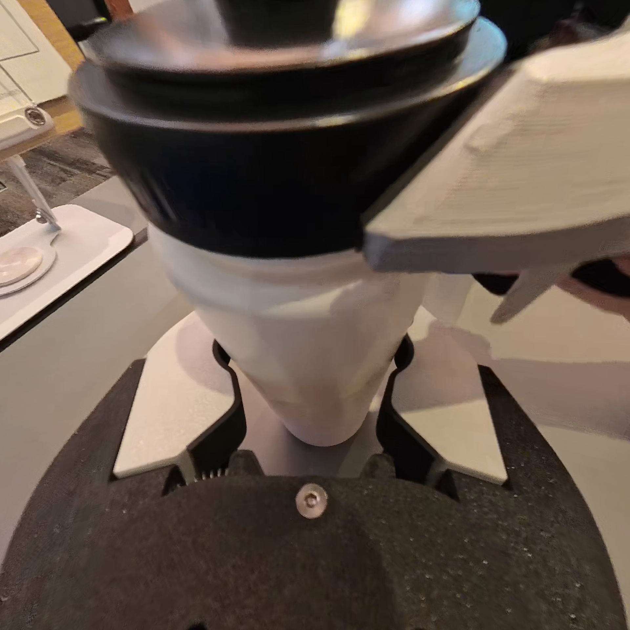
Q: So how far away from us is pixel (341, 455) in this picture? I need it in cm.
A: 19.1 centimetres.
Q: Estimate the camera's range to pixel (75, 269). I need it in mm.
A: 307 millimetres.
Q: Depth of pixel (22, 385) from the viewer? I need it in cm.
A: 23.3 centimetres.
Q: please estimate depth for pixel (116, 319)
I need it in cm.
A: 26.9 centimetres.
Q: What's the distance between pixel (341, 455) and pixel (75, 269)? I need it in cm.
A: 35.4 centimetres.
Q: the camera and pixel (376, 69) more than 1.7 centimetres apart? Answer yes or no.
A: Yes.
